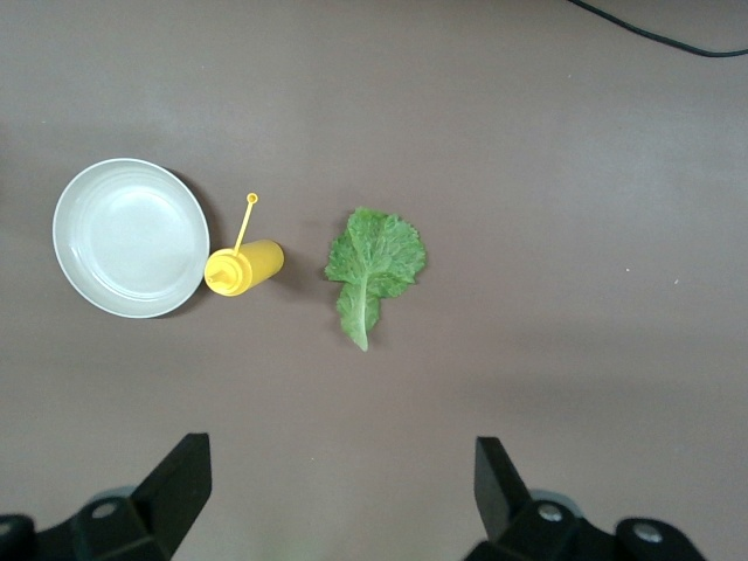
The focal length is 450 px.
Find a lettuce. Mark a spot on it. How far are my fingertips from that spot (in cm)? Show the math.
Where the fingertips would meet: at (347, 447), depth ≈ 16.4 cm
Lettuce: at (374, 263), depth ≈ 55.8 cm
Forward = object depth - fingertip depth = 55.8 - 16.4 = 39.4 cm
Right of the fingertips ≈ 0.8 cm
Down from the fingertips ≈ -8.3 cm
Straight-line distance = sqrt(forward^2 + right^2 + down^2) = sqrt(39.4^2 + 0.8^2 + (-8.3)^2) = 40.3 cm
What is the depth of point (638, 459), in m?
0.617
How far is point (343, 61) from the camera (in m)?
0.542
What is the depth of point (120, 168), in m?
0.554
